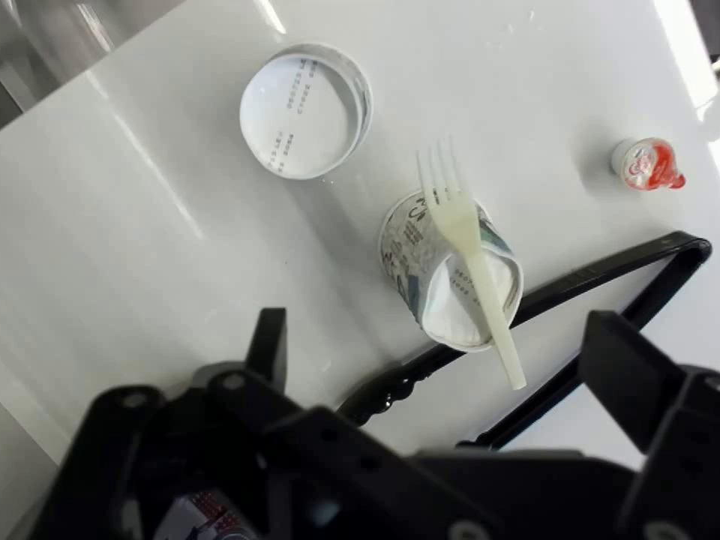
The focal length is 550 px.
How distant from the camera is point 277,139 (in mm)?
277

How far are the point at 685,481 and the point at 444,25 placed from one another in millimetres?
344

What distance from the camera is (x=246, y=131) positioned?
27.5 cm

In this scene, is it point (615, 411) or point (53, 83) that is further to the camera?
point (53, 83)

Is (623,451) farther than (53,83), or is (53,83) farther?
(623,451)

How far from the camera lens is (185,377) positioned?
1.455ft

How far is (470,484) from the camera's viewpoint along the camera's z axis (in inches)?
3.52

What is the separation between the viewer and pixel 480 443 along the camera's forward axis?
46.7 centimetres

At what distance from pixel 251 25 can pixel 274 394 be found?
0.32m

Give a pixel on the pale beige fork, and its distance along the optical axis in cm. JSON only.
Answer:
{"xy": [483, 289], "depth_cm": 30.4}

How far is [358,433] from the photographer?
9.2 cm

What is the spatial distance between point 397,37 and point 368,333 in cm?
21.7

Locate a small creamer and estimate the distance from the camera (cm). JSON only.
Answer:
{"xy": [648, 163], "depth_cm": 37.3}

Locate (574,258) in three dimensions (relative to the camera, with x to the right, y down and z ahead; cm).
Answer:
(16.0, -0.9, 42.2)

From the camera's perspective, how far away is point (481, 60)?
1.233 ft

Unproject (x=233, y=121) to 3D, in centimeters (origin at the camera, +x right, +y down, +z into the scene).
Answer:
(-8.9, -10.4, 38.2)

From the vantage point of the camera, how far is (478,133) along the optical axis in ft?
1.28

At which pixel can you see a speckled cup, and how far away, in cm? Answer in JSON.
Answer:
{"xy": [408, 250], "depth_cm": 34.8}

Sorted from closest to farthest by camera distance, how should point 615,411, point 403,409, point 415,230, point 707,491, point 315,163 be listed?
point 707,491, point 615,411, point 315,163, point 415,230, point 403,409

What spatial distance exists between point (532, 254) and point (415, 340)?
0.11m
